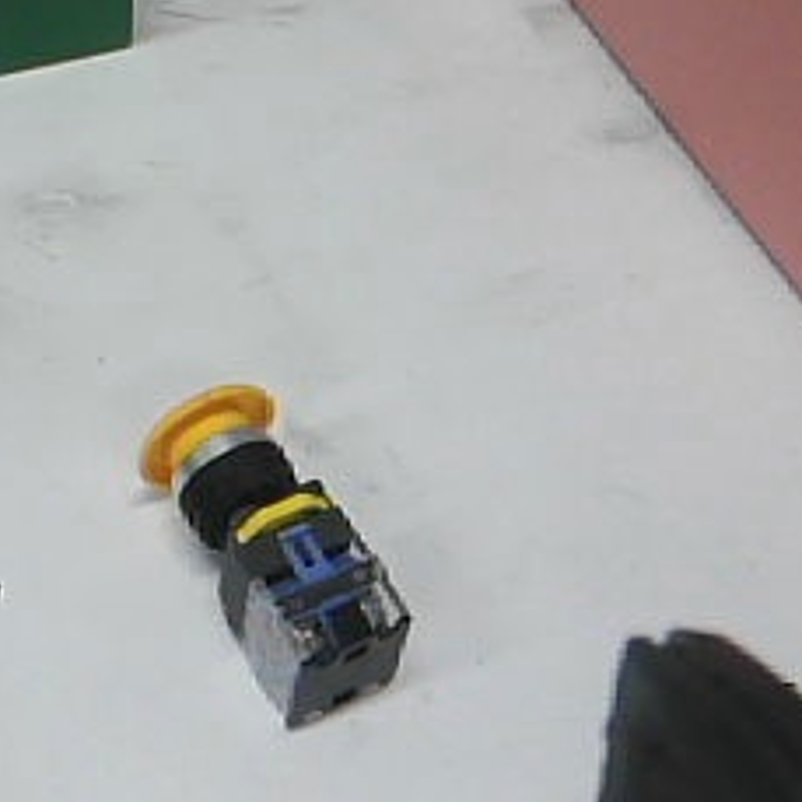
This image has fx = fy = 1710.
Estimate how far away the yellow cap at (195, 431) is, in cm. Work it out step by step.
True size ≈ 3.6 cm
Edges: (140, 465), (266, 389)
Size in pixels = √((266 − 140)² + (465 − 389)²) = 147 px
Depth = focal length × true size ÷ size in pixels = 1710 × 3.6 ÷ 147 = 41.9 cm
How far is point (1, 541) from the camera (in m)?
0.42
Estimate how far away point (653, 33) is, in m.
0.52
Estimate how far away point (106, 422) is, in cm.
44.9
